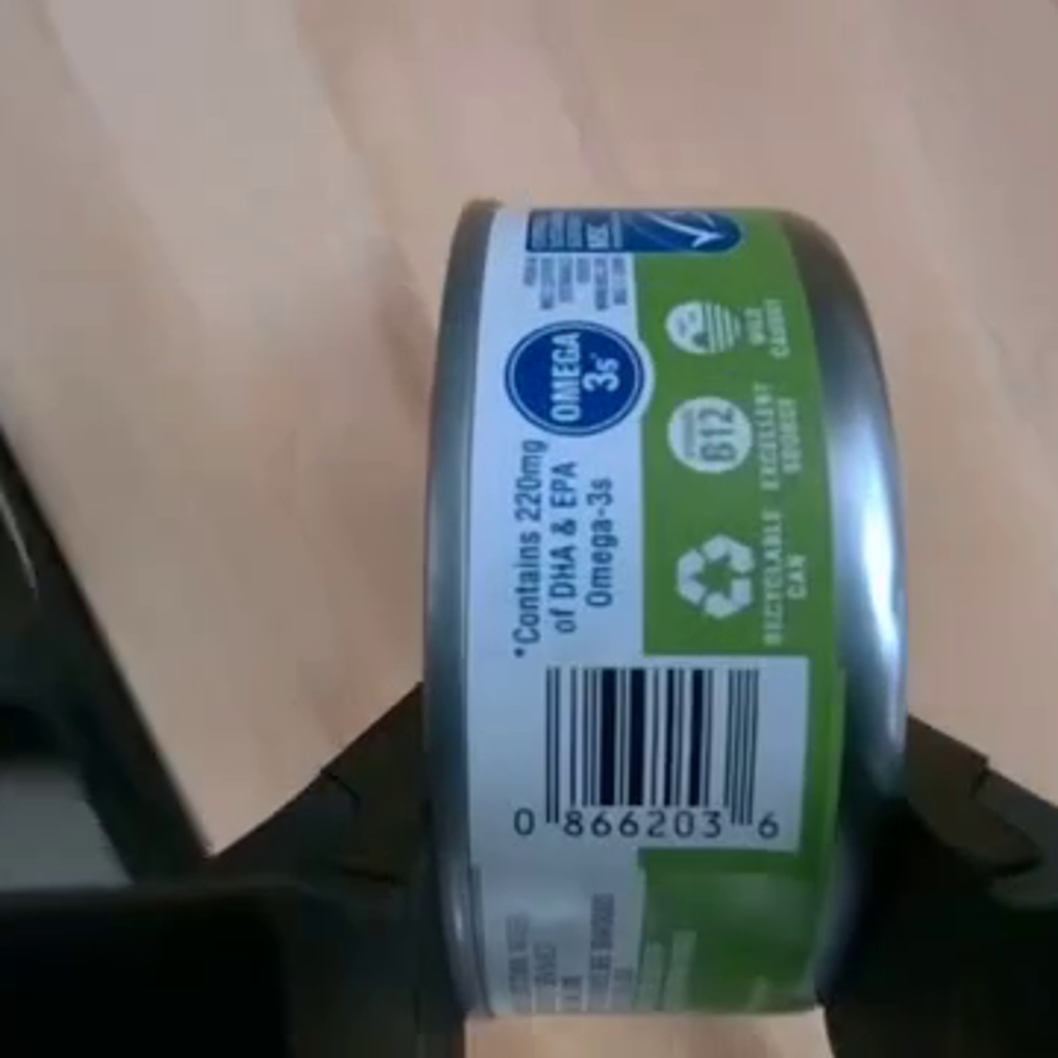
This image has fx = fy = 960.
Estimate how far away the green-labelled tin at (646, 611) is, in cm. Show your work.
True size ≈ 3.6 cm
Edges: (424, 611), (903, 611)
Size in pixels = 903 − 424 = 479 px
Distance = focal length × true size / size in pixels = 960 × 3.6 / 479 = 7.2 cm
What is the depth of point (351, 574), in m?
0.194
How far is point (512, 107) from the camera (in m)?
0.176
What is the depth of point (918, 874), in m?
0.068
